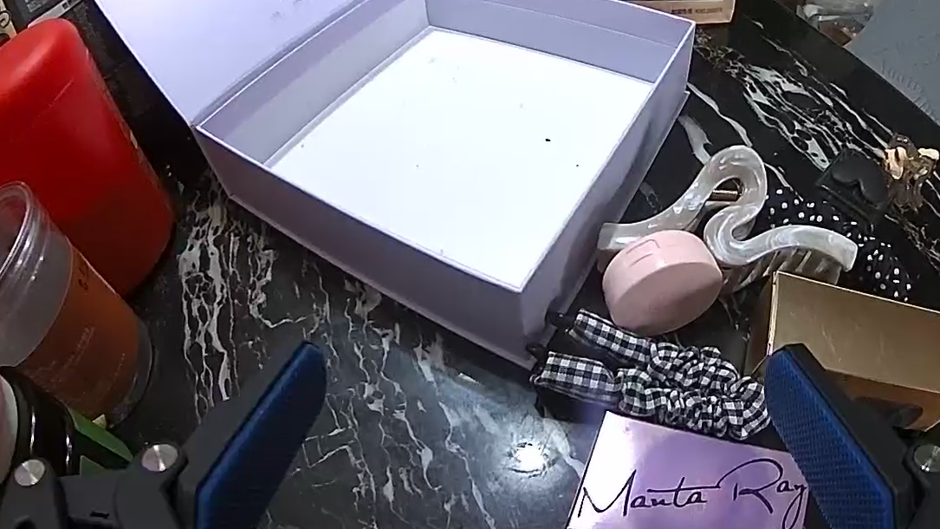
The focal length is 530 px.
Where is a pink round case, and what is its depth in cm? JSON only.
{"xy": [660, 280], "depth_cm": 20.4}
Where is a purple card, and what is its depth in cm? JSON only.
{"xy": [690, 497], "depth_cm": 16.8}
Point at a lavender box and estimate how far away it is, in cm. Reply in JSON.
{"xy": [457, 141], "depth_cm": 32.2}
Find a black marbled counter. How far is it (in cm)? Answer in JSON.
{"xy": [387, 523], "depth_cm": 17.6}
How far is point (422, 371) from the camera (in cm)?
22.4
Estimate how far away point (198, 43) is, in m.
0.268
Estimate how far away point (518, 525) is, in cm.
17.6
